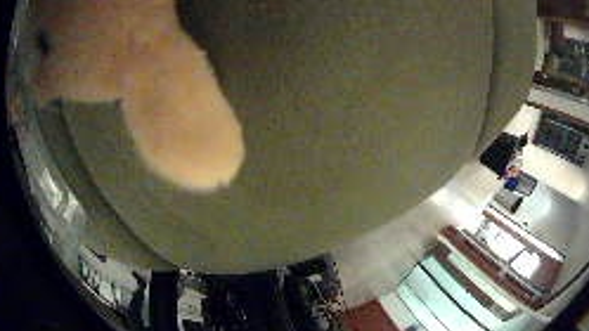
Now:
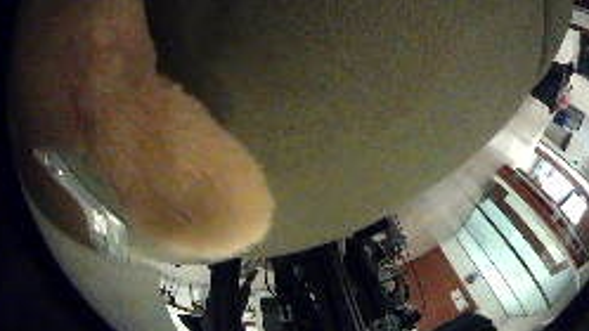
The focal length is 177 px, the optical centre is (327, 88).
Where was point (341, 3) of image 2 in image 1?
[322, 107]
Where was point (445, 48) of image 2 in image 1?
[382, 136]
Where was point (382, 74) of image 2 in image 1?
[336, 148]
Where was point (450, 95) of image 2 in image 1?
[382, 165]
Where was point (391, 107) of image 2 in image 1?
[338, 168]
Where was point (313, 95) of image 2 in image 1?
[291, 154]
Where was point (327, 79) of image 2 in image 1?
[303, 146]
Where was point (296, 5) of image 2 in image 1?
[297, 104]
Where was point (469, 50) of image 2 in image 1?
[401, 138]
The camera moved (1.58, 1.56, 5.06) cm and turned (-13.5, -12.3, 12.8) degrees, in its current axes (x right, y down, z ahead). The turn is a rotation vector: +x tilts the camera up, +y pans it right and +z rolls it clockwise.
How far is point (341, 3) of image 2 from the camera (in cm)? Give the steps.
Same point in image 1: (322, 107)
Lens distortion: small
With the camera's turn undone = (322, 107) rotated by (13.5, 12.3, -12.8) degrees = (360, 62)
Parallax in y = 62 - 3 = 59 px
Pixels from centre = 62 - 88 = -26 px
Depth = (focal length * move down - pixels from centre * move ahead) / parallax = (177 * 1.56 - (-26) * 5.06) / 59 = (276.12 - (-131.56)) / 59 = 407.68 / 59 = 6.9 cm
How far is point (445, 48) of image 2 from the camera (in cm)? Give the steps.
Same point in image 1: (382, 136)
Lens distortion: too large to triangulate
Depth ~ 8.9 cm
